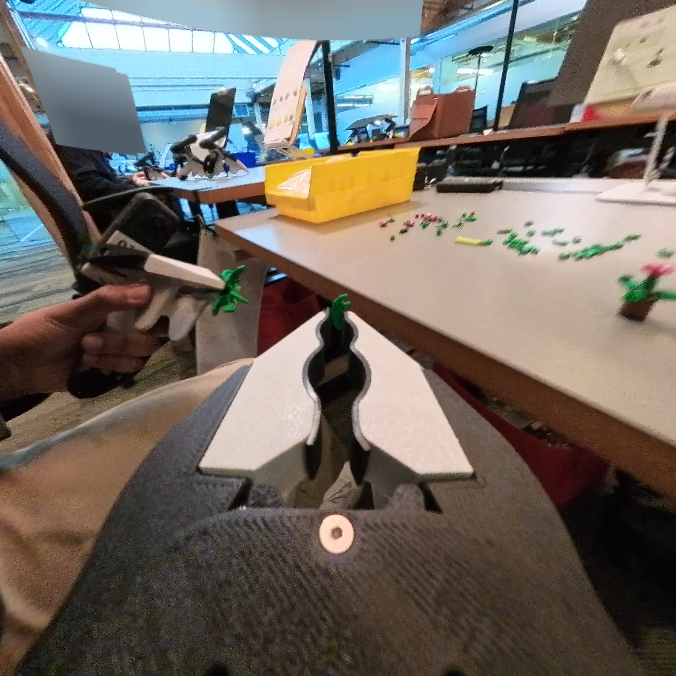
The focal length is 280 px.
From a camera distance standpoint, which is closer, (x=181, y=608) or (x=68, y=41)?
(x=181, y=608)

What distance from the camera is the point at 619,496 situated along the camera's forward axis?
2.146 feet

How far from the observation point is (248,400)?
0.082 m

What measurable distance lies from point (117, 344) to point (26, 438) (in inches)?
53.27

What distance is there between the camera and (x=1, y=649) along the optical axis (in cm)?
16.2

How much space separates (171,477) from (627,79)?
71.7cm

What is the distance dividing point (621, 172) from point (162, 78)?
22.201 ft

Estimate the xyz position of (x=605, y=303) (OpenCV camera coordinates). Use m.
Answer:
(0.216, -0.028, 0.229)

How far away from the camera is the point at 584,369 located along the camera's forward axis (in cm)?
17.2

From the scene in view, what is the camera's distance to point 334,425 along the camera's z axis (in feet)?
3.219

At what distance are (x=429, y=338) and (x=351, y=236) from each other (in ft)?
0.974

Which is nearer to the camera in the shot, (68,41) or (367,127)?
(367,127)

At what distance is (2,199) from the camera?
168.76 inches

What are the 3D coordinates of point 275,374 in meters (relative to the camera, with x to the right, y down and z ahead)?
(-0.020, 0.012, 0.092)

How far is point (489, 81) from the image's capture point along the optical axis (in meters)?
4.734

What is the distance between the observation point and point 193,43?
16.197 feet

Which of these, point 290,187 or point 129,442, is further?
point 290,187

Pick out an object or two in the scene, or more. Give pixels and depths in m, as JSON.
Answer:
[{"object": "small potted flower", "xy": [642, 290], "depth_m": 0.198}, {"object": "yellow bin", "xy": [340, 183], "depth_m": 0.544}, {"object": "leafy plant", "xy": [230, 288], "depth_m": 0.218}, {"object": "grey table", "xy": [457, 311], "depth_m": 0.244}]
